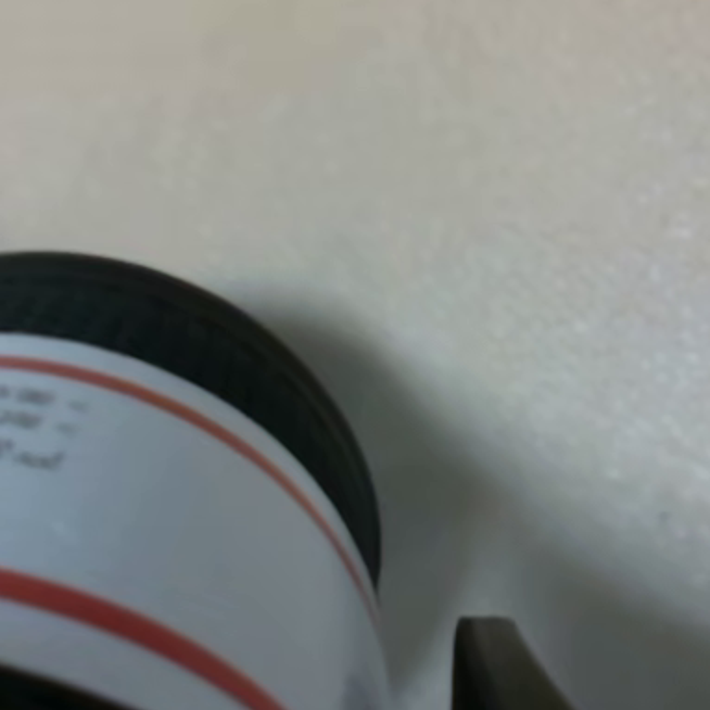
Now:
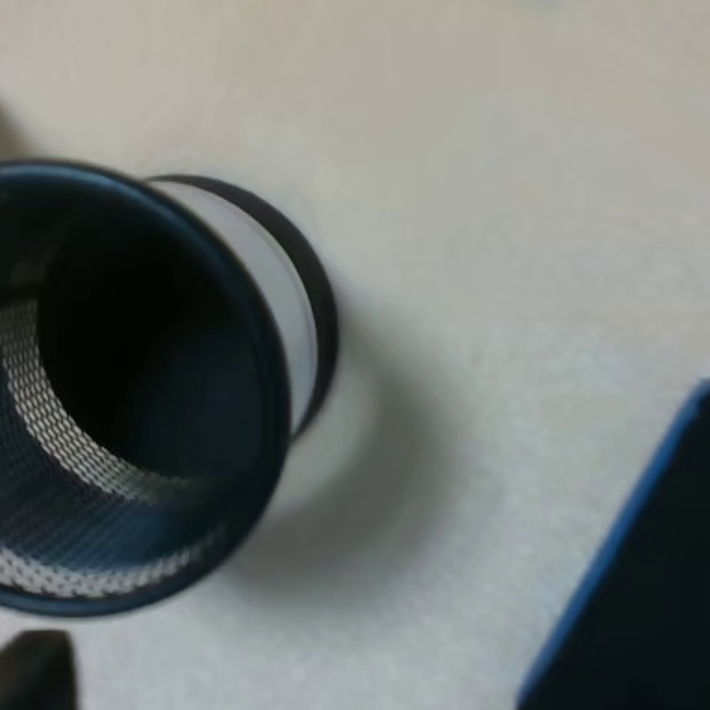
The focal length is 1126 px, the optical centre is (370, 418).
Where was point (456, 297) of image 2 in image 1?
[622, 407]
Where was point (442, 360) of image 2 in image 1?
[598, 510]
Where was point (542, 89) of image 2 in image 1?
out of view
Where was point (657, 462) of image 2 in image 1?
out of view
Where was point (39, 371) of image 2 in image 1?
out of view
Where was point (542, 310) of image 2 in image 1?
out of view
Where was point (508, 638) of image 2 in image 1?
out of view
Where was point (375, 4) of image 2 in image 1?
out of view
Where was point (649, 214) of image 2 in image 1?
out of view
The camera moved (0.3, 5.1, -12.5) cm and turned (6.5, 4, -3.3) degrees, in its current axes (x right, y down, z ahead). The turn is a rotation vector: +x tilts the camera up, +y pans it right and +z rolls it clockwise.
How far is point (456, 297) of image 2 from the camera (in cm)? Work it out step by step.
In image 1: (622, 407)
Lens distortion: small
With the camera's turn undone = (622, 407) rotated by (-6.5, -4, 3.3) degrees = (538, 547)
Disparity in y = 547 - 297 = 250 px
Pixels from centre = 547 - 418 = 129 px
Depth = (focal length * move down - pixels from centre * move ahead) / disparity = (1126 * 5.1 - 129 * (-12.5)) / 250 = (5742.6 - (-1612.5)) / 250 = 7355.1 / 250 = 29.4 cm
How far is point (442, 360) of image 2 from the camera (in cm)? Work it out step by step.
In image 1: (598, 510)
Lens distortion: small
With the camera's turn undone = (598, 510) rotated by (-6.5, -4, 3.3) degrees = (511, 649)
Disparity in y = 649 - 360 = 289 px
Pixels from centre = 649 - 418 = 231 px
Depth = (focal length * move down - pixels from centre * move ahead) / disparity = (1126 * 5.1 - 231 * (-12.5)) / 289 = (5742.6 - (-2887.5)) / 289 = 8630.1 / 289 = 29.9 cm
